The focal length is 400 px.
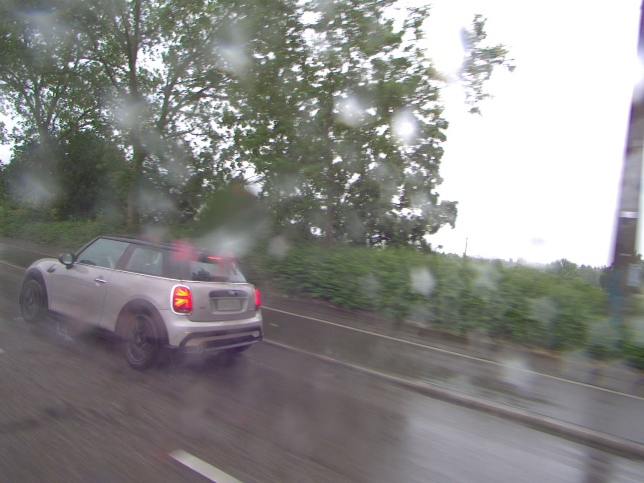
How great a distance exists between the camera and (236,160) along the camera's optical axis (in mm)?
27069

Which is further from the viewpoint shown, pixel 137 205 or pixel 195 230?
pixel 137 205

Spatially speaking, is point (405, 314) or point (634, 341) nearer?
point (634, 341)

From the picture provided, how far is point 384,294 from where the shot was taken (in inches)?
382

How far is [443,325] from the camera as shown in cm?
917

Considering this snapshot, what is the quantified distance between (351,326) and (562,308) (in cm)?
441

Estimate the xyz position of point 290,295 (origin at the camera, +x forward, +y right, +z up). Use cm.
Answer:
(1141, -90, -151)

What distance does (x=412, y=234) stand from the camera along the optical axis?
59.1ft

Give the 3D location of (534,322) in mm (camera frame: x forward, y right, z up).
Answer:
(8203, 4420, -1624)

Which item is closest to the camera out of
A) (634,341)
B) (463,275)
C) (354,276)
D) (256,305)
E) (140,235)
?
(256,305)

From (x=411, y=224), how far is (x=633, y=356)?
1394 cm

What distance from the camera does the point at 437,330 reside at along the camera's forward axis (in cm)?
908

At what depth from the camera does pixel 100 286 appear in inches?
191

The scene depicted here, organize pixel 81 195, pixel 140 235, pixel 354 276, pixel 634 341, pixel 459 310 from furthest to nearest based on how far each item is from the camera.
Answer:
pixel 81 195
pixel 140 235
pixel 354 276
pixel 459 310
pixel 634 341

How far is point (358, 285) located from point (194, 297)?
21.6ft

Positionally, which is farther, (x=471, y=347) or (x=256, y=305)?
(x=471, y=347)

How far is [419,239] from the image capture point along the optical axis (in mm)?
18191

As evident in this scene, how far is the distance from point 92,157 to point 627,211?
22.2 metres

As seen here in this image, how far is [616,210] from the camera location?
806 centimetres

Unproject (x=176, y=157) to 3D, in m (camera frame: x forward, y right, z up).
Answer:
(17.51, -6.37, 3.54)

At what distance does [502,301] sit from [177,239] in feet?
36.5

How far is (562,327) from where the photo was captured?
7.95m

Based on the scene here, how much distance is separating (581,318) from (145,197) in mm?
15802
